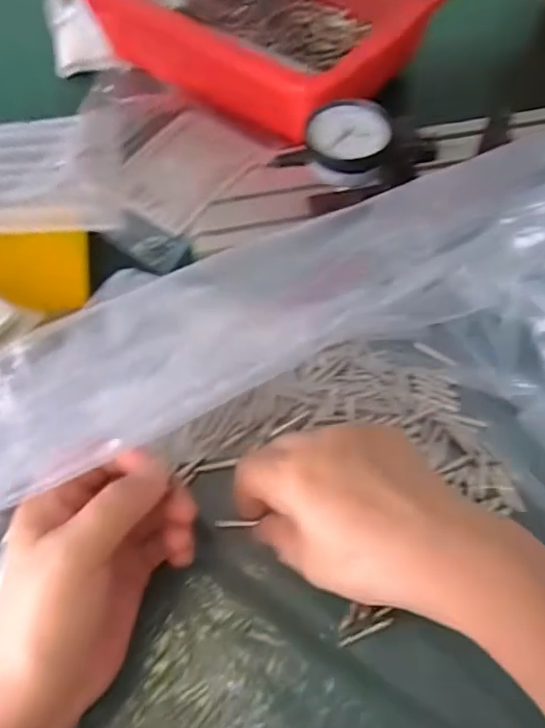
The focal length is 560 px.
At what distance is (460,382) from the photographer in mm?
359

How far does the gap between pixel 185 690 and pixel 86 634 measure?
0.243 ft

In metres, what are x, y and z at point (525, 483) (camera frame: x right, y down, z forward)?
(0.147, 0.070, 0.325)

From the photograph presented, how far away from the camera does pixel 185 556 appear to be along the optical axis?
287mm

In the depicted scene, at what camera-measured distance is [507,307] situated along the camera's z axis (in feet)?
0.934

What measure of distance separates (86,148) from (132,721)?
0.387 m

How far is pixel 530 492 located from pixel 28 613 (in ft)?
0.882

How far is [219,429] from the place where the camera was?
0.354m

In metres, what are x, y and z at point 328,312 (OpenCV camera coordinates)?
(0.033, -0.031, 0.333)

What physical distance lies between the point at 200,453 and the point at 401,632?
15.1 cm

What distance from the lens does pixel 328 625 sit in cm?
29.9

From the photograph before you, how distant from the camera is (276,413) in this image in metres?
0.356

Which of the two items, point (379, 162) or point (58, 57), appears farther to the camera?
point (58, 57)

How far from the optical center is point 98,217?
43.3cm

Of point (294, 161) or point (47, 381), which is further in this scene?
point (294, 161)

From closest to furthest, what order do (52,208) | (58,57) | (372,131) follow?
(372,131) → (52,208) → (58,57)

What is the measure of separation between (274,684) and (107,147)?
391 mm

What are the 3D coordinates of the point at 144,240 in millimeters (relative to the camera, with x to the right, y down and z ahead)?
(-94, -90, 409)

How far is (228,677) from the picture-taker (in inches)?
11.39

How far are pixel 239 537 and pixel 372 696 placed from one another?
11.0cm

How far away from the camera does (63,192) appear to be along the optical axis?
0.425 metres

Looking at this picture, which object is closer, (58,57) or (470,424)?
(470,424)

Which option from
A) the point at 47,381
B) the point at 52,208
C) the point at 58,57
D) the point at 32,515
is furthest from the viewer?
the point at 58,57
